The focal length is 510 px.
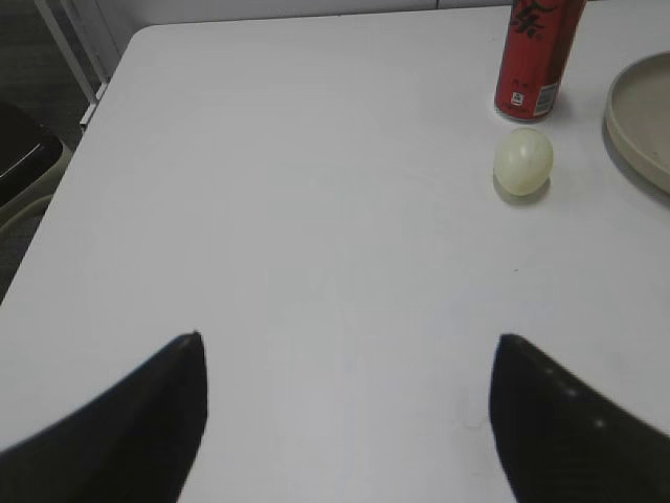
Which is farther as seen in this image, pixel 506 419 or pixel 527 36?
pixel 527 36

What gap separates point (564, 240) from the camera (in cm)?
39.1

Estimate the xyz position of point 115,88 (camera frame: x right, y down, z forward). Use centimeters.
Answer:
(-23.8, -15.8, 56.3)

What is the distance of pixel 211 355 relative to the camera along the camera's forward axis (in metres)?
0.359

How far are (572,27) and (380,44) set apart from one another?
21.2cm

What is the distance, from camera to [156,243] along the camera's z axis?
0.425m

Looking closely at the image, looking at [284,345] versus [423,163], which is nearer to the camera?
[284,345]

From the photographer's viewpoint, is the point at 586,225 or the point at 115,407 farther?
the point at 586,225

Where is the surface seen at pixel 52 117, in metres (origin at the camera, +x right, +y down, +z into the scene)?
(-0.904, -0.373, 1.665)

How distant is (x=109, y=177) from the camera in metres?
0.477

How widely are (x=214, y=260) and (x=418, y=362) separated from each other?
178mm

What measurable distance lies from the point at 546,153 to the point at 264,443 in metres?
0.292

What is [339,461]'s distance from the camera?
311 millimetres

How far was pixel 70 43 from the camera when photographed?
638 millimetres

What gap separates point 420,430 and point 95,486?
0.900 ft

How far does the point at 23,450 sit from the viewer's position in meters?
0.074

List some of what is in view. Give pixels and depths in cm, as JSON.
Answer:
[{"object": "red can", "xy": [536, 57], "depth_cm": 43.3}, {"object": "egg", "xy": [523, 161], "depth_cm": 39.8}, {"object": "plate", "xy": [633, 119], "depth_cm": 45.3}]

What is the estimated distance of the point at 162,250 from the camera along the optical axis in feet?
1.378
